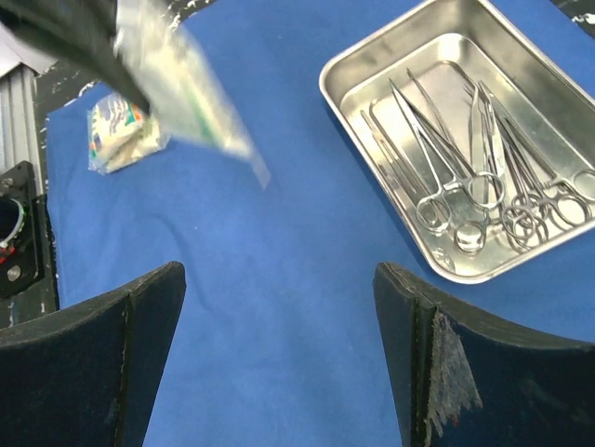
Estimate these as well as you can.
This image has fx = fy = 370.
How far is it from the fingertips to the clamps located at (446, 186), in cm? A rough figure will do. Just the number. 22
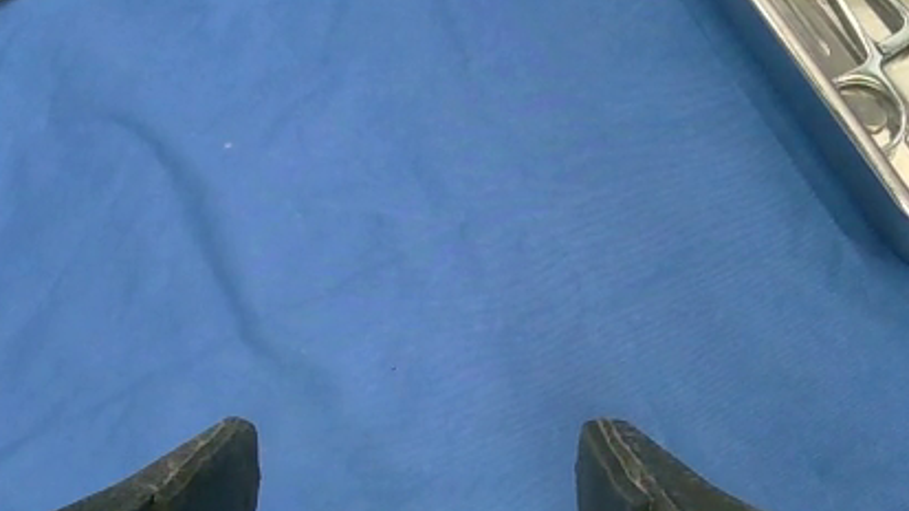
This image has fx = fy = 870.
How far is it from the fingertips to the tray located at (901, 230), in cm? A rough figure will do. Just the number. 17
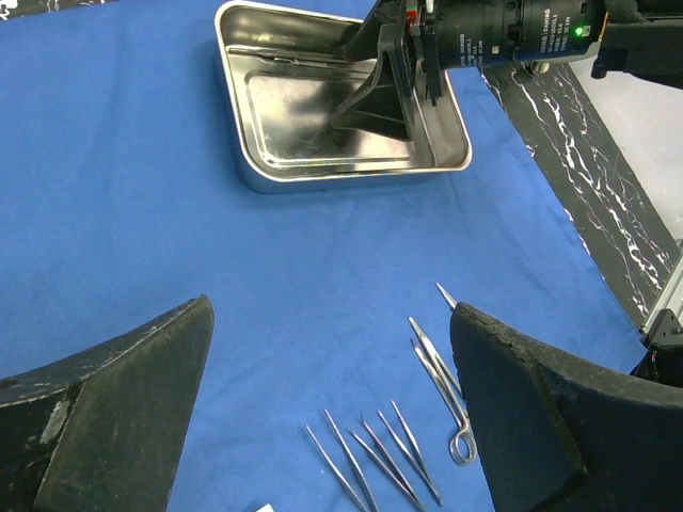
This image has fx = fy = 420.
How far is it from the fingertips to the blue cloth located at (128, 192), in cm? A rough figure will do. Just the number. 22
